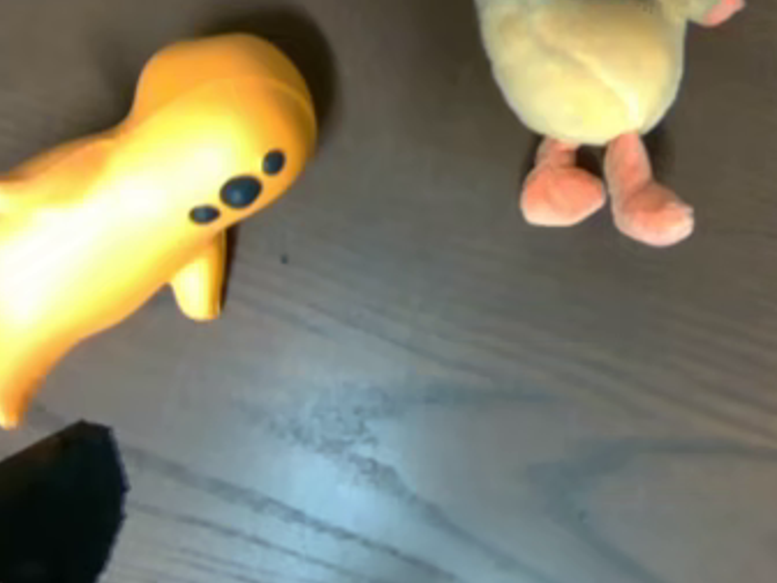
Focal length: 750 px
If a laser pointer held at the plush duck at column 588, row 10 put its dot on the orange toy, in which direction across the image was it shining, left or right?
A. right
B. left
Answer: B. left
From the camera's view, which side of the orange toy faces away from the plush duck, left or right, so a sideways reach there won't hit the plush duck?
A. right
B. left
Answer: B. left
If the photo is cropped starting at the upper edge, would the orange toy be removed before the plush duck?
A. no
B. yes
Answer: A. no
